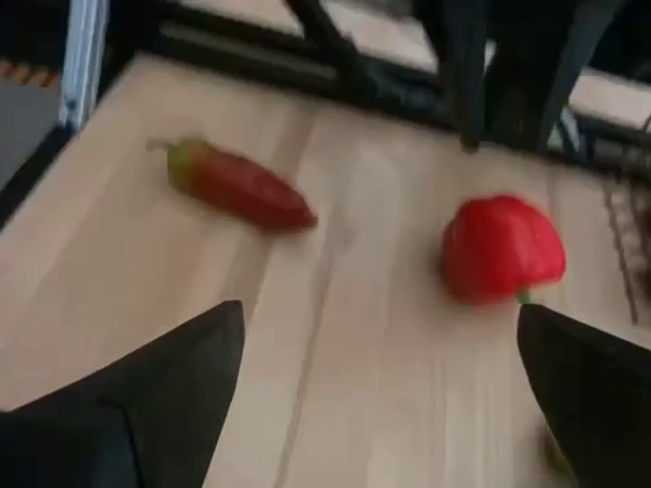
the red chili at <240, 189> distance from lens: 326 mm
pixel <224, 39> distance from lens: 444 mm
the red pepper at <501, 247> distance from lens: 286 mm
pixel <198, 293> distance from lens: 306 mm
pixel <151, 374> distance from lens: 68 mm
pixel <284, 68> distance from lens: 432 mm
